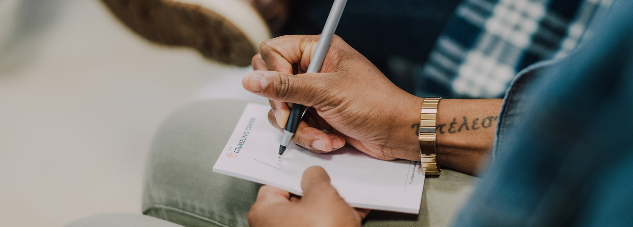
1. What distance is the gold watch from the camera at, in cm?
Somewhere near 30.0 centimeters.
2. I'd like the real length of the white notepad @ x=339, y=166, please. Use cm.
14.4 centimeters or so.
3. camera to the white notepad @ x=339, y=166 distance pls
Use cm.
I'd estimate 30.4 centimeters.
